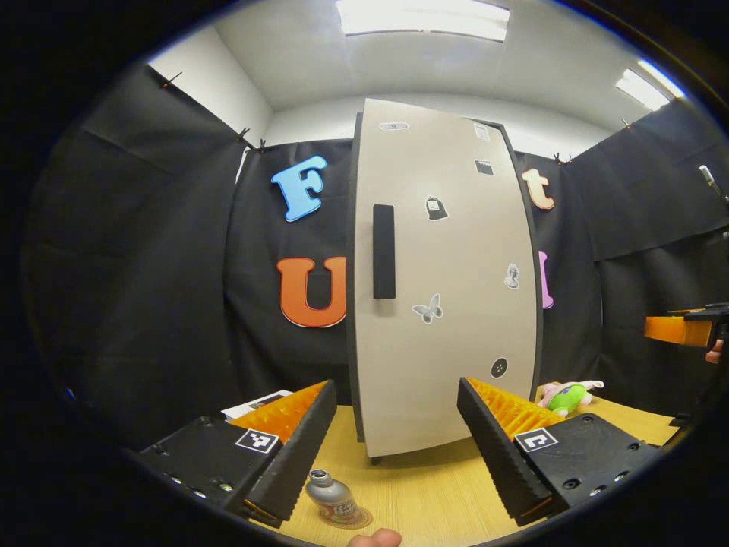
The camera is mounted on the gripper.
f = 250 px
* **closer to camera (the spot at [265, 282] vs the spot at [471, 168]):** The spot at [471, 168]
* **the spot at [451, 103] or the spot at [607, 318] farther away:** The spot at [451, 103]
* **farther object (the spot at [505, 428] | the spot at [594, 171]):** The spot at [594, 171]
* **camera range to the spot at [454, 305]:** 34.3 centimeters
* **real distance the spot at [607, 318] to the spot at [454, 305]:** 104.0 centimeters
